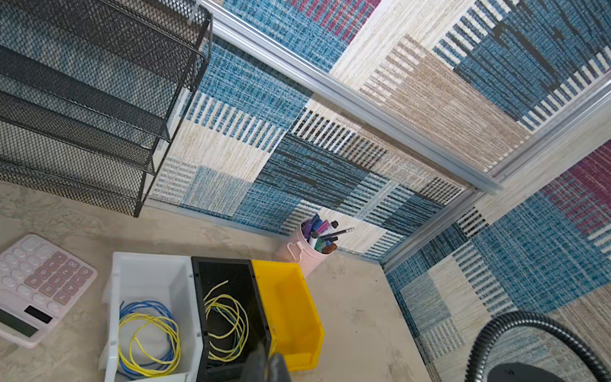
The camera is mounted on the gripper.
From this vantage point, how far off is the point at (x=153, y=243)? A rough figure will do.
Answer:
58 cm from the camera.
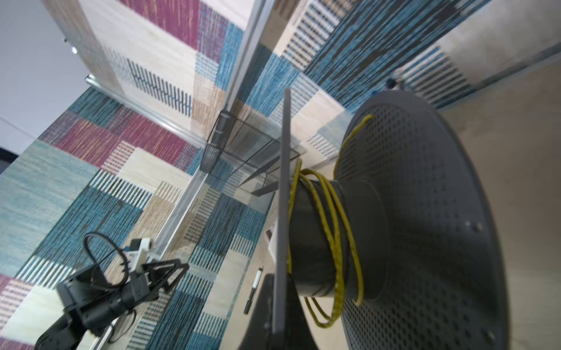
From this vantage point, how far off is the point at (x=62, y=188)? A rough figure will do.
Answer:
74 cm from the camera.
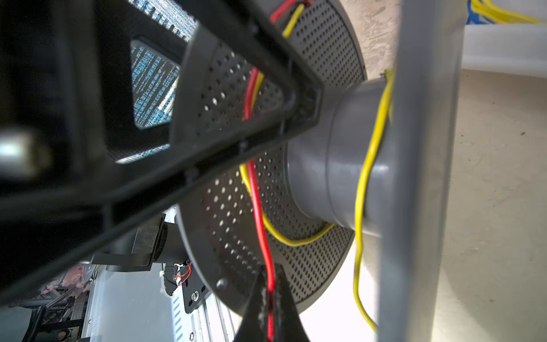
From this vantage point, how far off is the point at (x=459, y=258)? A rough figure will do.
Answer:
15 cm from the camera.
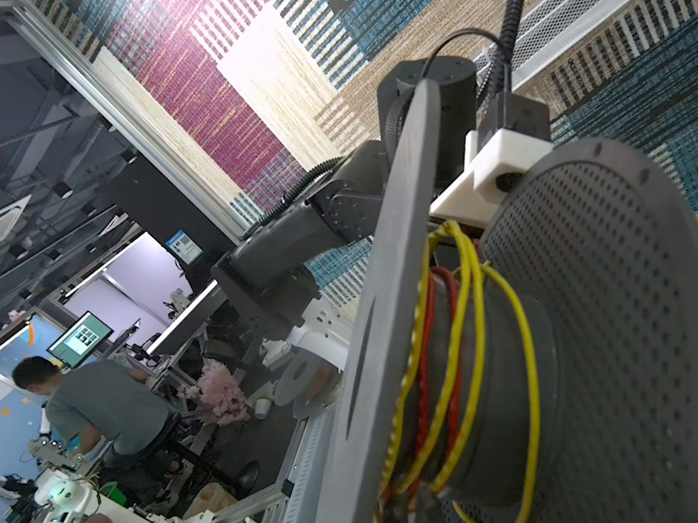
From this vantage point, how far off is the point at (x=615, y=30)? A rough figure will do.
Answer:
58 cm from the camera.
